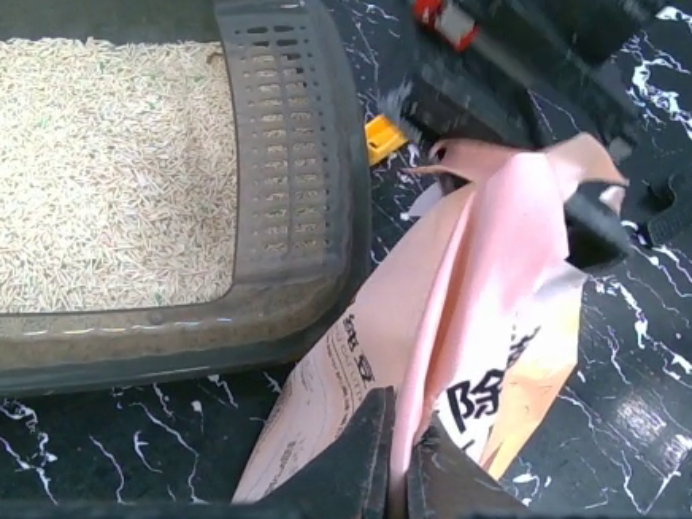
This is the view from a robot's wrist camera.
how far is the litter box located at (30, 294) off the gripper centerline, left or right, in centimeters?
21.5 left
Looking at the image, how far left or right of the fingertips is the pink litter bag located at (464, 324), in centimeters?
1.5 right
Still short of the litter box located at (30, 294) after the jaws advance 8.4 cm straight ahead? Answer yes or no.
Yes.
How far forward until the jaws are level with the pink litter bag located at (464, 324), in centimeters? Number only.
0.6
